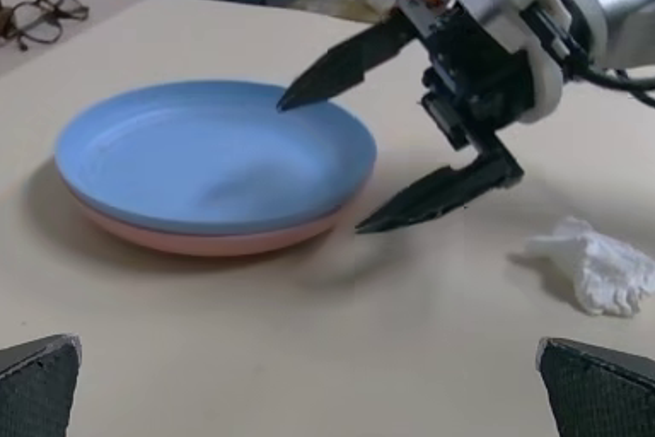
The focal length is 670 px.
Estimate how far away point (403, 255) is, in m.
0.362
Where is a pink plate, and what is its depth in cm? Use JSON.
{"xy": [270, 241], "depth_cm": 35.0}
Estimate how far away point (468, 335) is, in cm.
31.3
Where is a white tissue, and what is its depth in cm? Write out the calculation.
Location: (611, 275)
Edges: (558, 225), (639, 306)
Span in pixels = √((639 − 558)² + (306 − 225)²) = 115 px
True span ≈ 6.1 cm
Depth = focal length × true span ÷ span in pixels = 670 × 6.1 ÷ 115 = 35.5 cm
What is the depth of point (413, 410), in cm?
27.6
